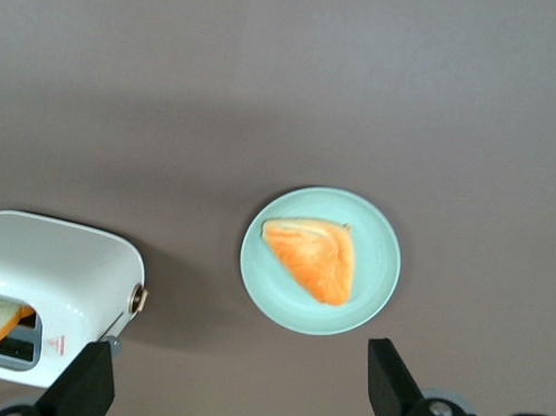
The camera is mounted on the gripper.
Which is closer to the gripper's jaws: the toaster located at column 78, row 273, or the plate located at column 278, row 296? Answer in a sentence. In the comparison of the toaster located at column 78, row 273 and the plate located at column 278, row 296, the gripper's nearest is the toaster.
